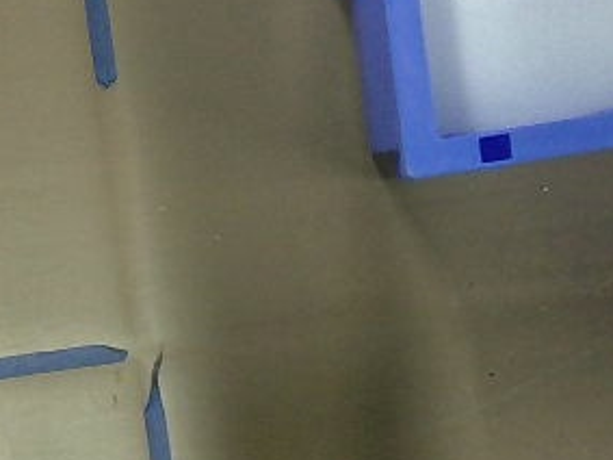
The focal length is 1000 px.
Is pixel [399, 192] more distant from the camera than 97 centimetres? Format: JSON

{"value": false}

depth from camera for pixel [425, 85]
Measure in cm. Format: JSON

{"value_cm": 33.2}

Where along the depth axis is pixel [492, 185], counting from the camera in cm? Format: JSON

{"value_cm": 47.3}

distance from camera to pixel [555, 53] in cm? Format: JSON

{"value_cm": 45.4}

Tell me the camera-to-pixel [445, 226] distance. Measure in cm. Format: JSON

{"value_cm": 47.1}

